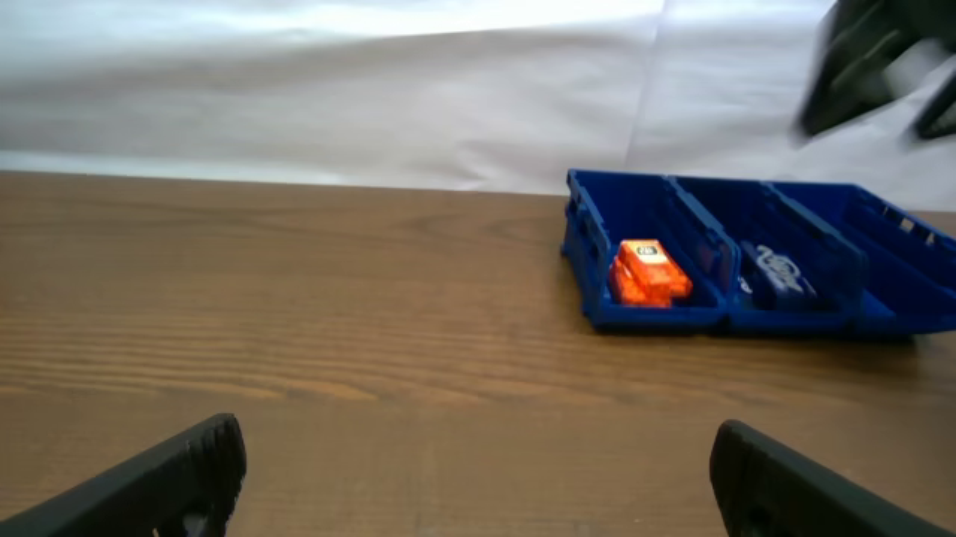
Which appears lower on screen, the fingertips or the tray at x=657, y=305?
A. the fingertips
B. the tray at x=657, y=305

A. the fingertips

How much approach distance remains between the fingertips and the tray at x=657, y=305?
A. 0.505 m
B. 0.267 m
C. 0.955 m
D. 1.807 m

B. 0.267 m

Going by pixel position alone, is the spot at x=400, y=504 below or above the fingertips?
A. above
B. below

B. below

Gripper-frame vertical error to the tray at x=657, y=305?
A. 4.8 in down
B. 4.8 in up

A. 4.8 in down

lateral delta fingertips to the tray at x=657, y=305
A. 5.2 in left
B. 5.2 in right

B. 5.2 in right

